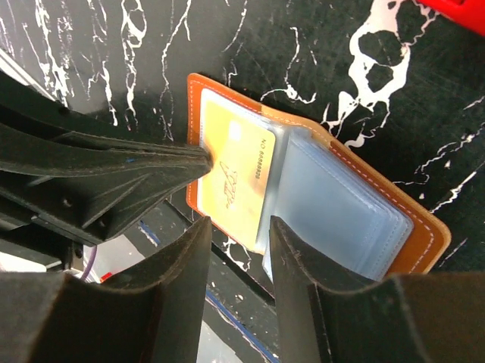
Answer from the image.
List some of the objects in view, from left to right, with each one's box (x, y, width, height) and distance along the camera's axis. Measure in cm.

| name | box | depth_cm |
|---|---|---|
| brown leather wallet | [186, 73, 265, 202] | 12.1 |
| yellow card | [197, 98, 78, 152] | 18.6 |

